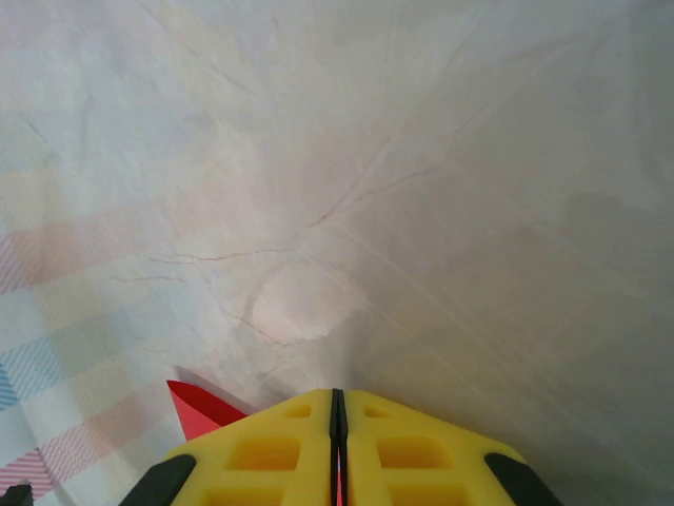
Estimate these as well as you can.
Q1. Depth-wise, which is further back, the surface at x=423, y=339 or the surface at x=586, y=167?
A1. The surface at x=423, y=339.

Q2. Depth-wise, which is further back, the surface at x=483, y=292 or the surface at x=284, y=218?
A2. The surface at x=284, y=218.

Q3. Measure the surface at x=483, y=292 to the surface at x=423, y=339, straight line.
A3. They're about 0.017 m apart.

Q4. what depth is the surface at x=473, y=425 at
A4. I'd say 0.076 m.

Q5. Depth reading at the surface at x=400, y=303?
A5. Maybe 0.078 m.

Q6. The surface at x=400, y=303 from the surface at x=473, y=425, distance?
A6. 0.026 m

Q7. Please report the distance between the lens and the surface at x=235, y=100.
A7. Approximately 0.090 m.

